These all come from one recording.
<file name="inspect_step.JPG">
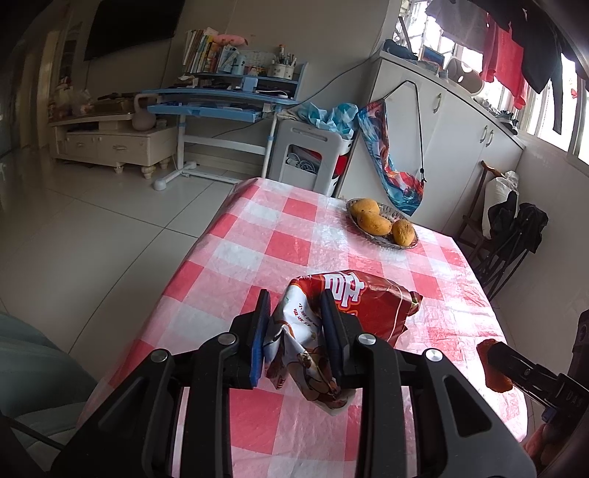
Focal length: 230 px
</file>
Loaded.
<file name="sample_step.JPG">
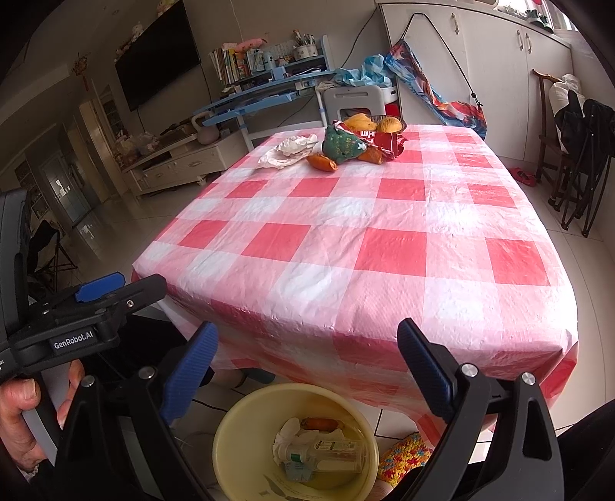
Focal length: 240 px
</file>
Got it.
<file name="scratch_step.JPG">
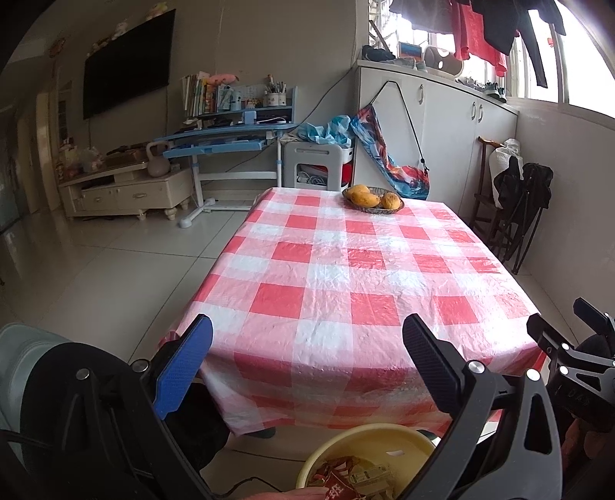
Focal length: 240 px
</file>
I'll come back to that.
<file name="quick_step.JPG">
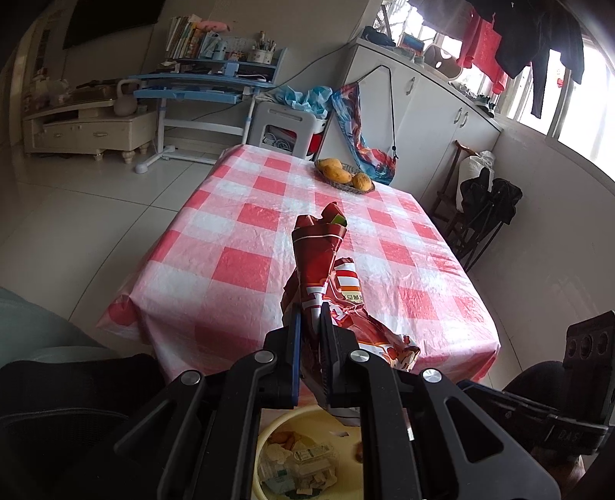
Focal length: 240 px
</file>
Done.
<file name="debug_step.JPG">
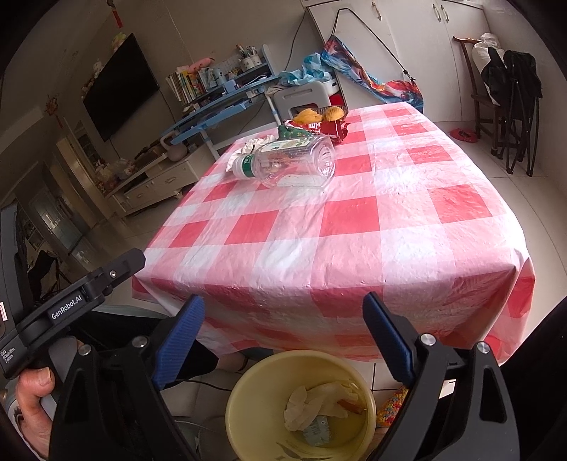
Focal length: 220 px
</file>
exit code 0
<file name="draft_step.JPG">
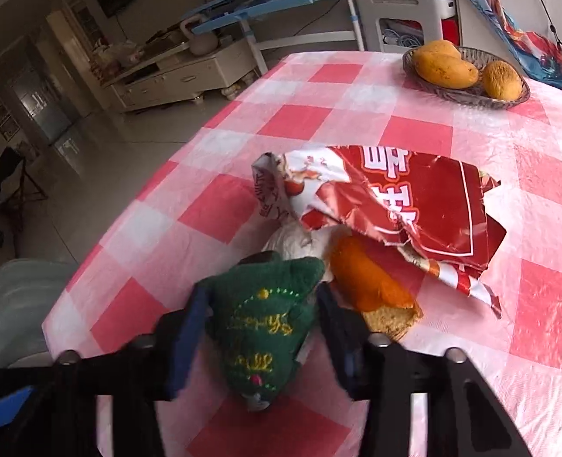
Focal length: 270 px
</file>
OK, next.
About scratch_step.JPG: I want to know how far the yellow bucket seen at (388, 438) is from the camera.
That's 28.3 cm.
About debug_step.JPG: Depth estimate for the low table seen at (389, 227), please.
17.0 cm or so.
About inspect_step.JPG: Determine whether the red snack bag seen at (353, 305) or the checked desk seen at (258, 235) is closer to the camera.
It looks like the red snack bag is nearer.
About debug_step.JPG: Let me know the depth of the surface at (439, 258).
Maybe 12.9 cm.
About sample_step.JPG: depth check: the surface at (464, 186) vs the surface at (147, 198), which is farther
The surface at (147, 198) sits farther back.
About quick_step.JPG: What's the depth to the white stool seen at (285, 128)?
It's about 119.7 cm away.
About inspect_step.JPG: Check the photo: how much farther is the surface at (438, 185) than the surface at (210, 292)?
94.1 cm, approximately.
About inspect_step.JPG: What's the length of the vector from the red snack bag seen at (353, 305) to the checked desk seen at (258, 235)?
Roughly 20.4 cm.
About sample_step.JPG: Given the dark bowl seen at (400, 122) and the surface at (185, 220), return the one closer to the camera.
It's the surface at (185, 220).
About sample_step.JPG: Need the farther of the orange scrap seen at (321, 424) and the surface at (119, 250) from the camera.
the surface at (119, 250)
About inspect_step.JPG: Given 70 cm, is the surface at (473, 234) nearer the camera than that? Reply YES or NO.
NO
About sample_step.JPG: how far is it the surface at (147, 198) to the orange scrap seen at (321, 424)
Close to 262.2 cm.
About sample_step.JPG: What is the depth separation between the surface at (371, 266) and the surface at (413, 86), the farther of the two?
It's 67.3 cm farther away.
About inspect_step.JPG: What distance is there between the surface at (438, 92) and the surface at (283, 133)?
Straight line: 91.6 cm.
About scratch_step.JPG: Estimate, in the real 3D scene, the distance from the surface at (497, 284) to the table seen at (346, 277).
Estimated: 25.7 cm.
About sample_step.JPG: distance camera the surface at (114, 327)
8.4 cm or so.
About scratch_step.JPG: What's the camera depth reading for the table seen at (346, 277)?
The depth is 31.3 cm.
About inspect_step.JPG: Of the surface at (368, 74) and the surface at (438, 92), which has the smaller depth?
The surface at (438, 92) is closest.
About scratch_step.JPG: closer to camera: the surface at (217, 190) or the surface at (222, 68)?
The surface at (222, 68) sits closer.
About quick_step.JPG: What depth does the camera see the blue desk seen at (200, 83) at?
It's about 85.2 cm away.
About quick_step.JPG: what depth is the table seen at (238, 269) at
The camera is 24.3 cm from the table seen at (238, 269).
